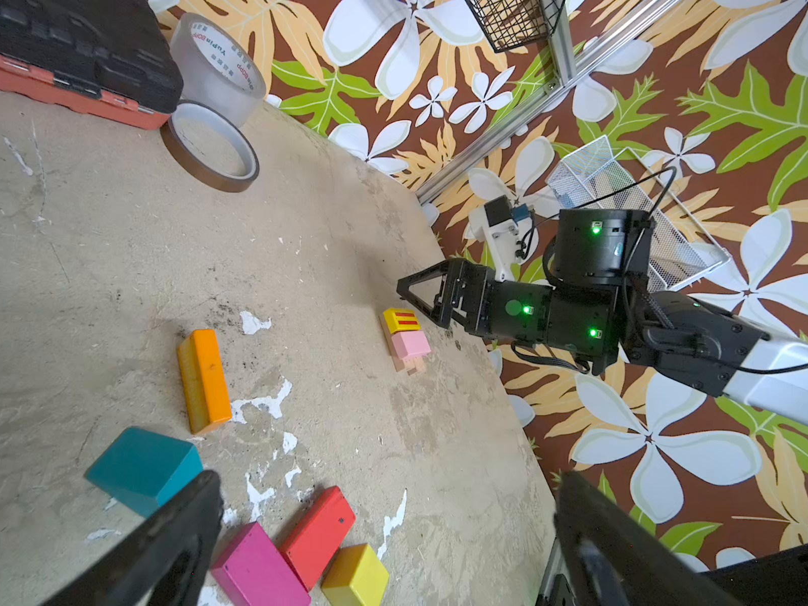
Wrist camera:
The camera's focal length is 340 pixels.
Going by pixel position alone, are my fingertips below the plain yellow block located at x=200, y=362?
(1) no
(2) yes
(2) yes

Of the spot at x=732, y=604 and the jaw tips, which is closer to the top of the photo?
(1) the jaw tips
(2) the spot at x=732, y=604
(1) the jaw tips

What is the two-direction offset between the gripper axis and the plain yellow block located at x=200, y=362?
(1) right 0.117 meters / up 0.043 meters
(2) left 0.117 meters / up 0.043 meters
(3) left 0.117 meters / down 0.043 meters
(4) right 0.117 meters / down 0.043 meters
(3) left 0.117 meters / down 0.043 meters

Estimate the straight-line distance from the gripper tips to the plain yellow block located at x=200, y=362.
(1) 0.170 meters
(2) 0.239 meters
(1) 0.170 meters

